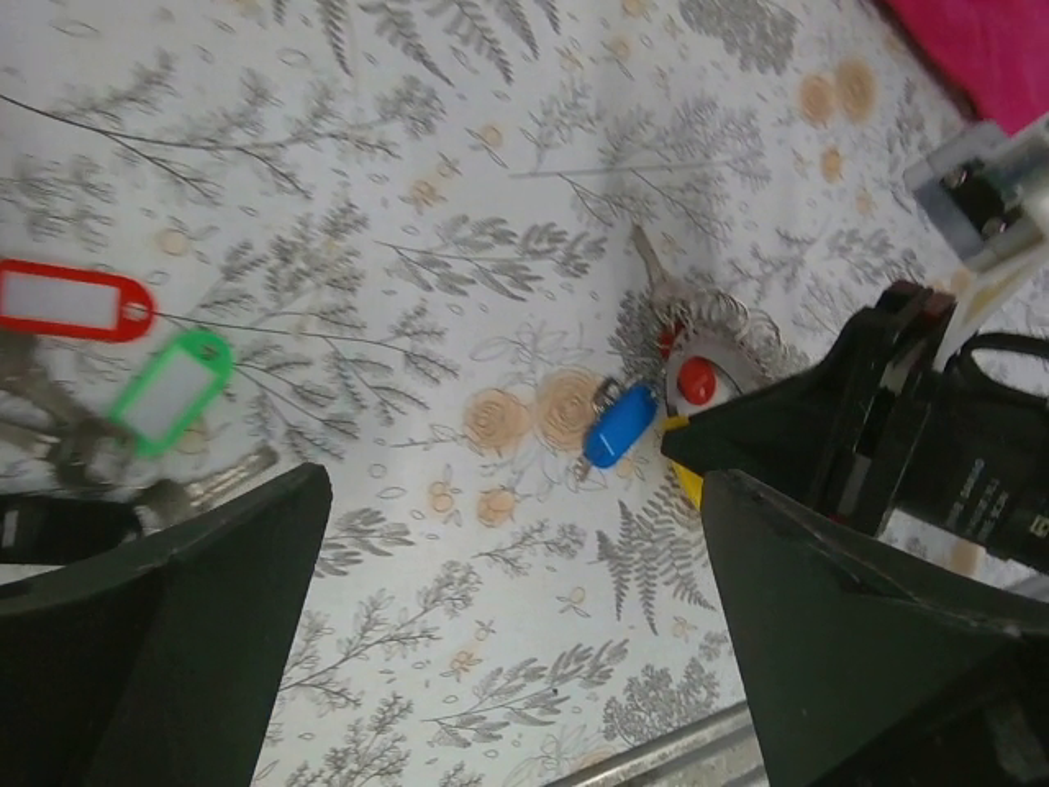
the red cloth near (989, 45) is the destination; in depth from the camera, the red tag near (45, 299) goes farther
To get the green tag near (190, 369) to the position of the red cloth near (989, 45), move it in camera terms 434 mm to the right, 234 mm up and 214 mm forward.
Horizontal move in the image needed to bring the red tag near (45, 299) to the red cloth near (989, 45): right.
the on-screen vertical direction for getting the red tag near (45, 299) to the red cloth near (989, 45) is up
